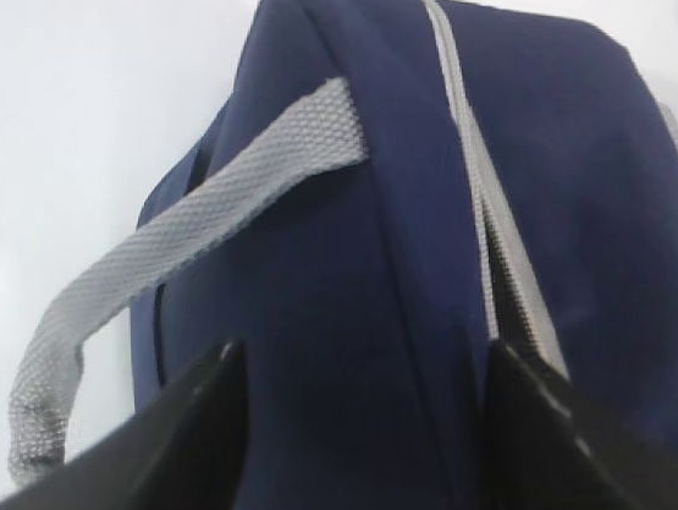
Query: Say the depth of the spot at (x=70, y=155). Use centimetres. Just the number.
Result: 31.7
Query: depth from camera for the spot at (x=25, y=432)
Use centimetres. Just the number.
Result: 17.0
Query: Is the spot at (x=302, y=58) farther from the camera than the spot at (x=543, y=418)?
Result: Yes.
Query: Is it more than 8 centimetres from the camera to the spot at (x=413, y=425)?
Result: Yes.
